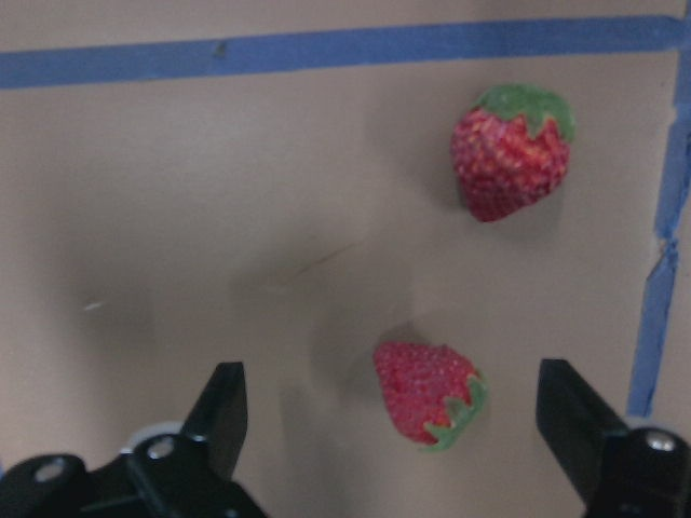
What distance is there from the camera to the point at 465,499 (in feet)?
0.628

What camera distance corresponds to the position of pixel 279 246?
15.8 cm

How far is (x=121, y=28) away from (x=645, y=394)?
206mm

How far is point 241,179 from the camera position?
0.151 metres

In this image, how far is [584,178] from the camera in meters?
0.156

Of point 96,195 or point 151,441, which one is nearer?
point 151,441

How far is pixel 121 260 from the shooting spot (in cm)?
15.8

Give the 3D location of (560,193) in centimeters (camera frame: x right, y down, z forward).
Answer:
(6.4, -2.0, 15.7)

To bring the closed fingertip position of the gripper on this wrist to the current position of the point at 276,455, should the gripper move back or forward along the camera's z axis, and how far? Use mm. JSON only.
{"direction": "forward", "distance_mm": 23}

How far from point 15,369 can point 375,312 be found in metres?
0.121

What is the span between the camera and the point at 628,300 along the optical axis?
16.9 cm

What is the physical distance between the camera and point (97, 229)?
15.4 centimetres

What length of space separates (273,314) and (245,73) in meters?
0.074

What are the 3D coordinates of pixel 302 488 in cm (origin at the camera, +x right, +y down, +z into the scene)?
(-1.9, 8.6, 18.7)

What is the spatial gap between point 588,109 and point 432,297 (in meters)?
0.074

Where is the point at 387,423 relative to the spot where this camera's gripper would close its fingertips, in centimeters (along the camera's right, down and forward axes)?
(0.0, 2.1, 2.1)

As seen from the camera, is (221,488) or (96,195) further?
(96,195)

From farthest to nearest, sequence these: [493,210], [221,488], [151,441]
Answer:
[493,210], [151,441], [221,488]

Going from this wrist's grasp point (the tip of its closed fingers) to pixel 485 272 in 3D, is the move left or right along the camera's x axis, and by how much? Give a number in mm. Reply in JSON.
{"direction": "right", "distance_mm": 31}

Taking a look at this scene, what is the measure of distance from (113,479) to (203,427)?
0.020 m

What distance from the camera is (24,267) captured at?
0.157 meters

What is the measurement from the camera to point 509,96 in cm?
12.8

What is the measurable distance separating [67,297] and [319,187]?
8.8 centimetres

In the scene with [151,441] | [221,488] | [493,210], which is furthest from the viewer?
[493,210]

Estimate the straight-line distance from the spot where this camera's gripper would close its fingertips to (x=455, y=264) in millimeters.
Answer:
42

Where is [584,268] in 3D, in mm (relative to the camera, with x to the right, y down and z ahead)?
(75, 4, 164)
